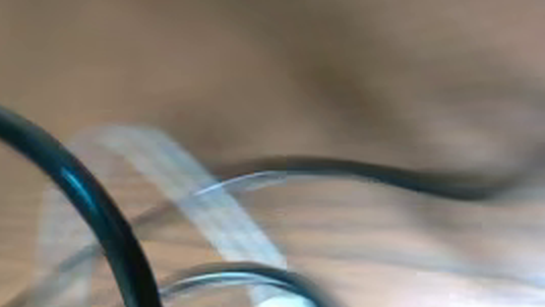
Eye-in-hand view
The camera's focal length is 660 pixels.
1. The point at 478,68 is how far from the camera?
The depth of the point at 478,68 is 213 millimetres.
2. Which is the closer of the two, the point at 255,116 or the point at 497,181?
Of the point at 255,116 and the point at 497,181, nearest the camera position is the point at 497,181.
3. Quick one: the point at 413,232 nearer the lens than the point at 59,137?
Yes
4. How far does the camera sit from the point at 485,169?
The range from the camera to the point at 485,169 is 213 millimetres.
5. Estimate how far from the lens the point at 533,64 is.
The camera sees the point at 533,64 at a depth of 205 millimetres.
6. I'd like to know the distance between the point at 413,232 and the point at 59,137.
The point at 413,232 and the point at 59,137 are 184 millimetres apart.
